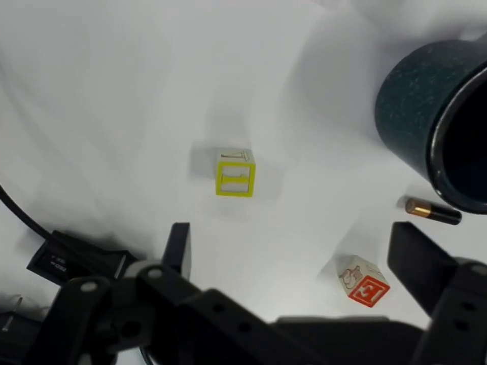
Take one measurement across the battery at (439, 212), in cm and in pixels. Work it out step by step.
Actual size: about 5.0 cm
Endpoints: (405, 204), (461, 218)
Size in the image = sqrt((461 - 405)^2 + (218 - 204)^2) = 58 px
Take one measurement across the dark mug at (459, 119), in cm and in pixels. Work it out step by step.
Actual size: about 11.8 cm
Endpoints: (459, 40), (459, 211)
Size in the image = 211 - 40 = 171 px
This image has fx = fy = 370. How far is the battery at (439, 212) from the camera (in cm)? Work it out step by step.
Distance = focal length * actual size / size in the image = 370 * 5.0 / 58 = 31.9 cm
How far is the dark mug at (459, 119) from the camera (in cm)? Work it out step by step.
Distance = focal length * actual size / size in the image = 370 * 11.8 / 171 = 25.5 cm
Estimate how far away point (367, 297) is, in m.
0.346
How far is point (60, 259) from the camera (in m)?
0.322
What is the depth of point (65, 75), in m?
0.283
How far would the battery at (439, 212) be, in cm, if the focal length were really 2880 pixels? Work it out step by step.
Distance = focal length * actual size / size in the image = 2880 * 5.0 / 58 = 248.3 cm
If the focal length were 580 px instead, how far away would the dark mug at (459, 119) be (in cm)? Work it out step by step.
Distance = focal length * actual size / size in the image = 580 * 11.8 / 171 = 40.0 cm
